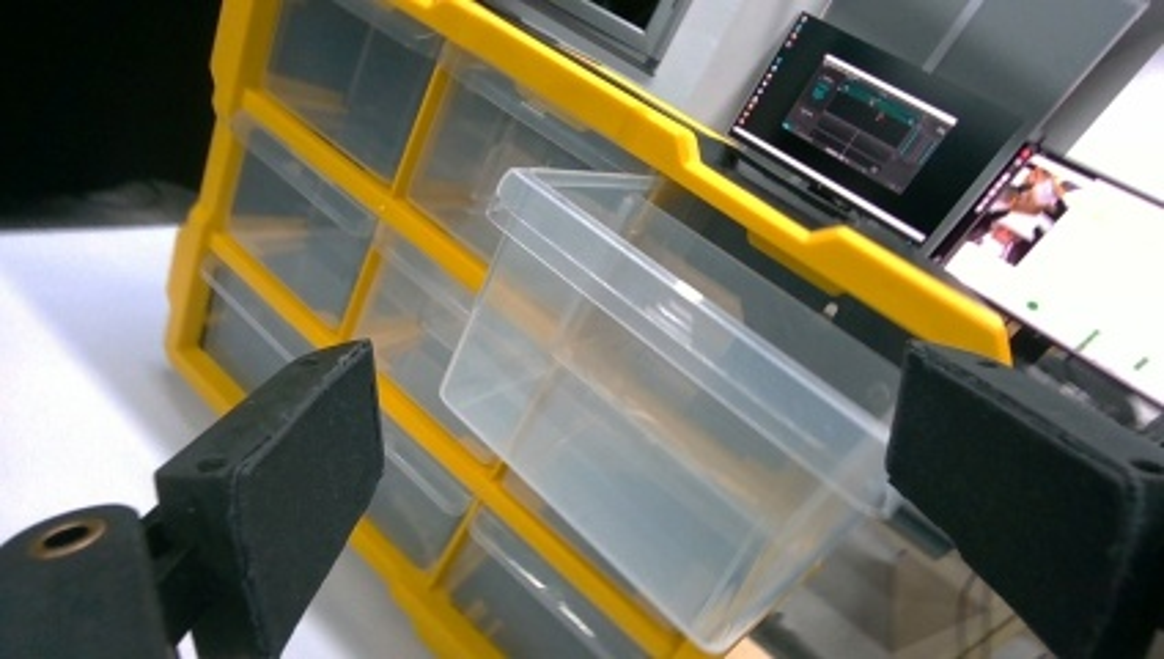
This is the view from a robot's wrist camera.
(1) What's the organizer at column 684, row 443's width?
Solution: About 11.1 cm across.
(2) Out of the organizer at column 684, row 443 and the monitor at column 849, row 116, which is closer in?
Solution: The organizer is in front.
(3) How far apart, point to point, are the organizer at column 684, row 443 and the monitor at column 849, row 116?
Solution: The distance is about 164.8 cm.
